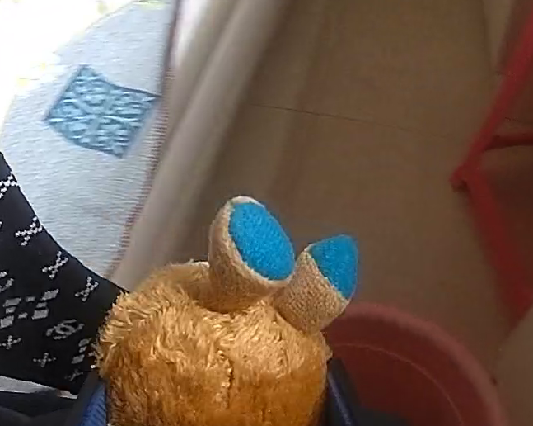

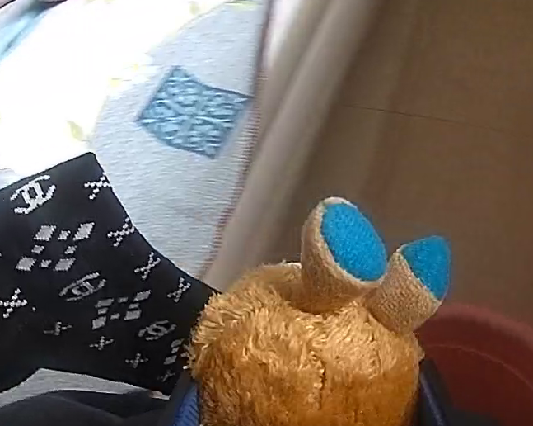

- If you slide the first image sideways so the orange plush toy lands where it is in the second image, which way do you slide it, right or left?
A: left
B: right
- B: right
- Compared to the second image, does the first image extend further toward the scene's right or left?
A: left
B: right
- B: right
